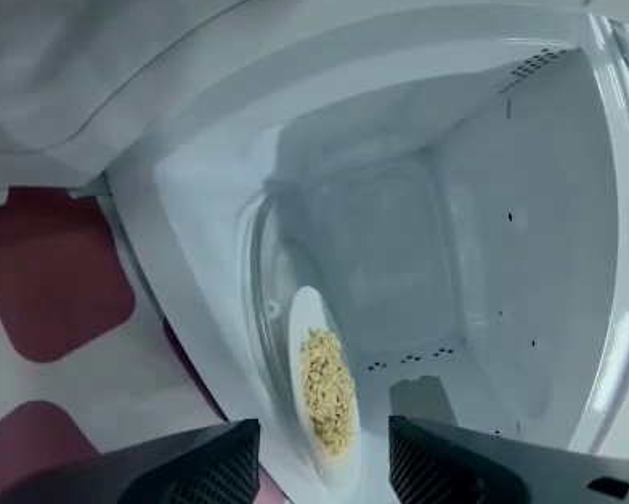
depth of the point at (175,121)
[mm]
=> ~74mm.
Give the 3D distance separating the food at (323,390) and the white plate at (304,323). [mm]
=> ~46mm.
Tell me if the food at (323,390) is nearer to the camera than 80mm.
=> No.
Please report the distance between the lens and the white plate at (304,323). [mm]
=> ~150mm.
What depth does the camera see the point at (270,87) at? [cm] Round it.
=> ~8cm.
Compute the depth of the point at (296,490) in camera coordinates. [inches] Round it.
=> ~5in.
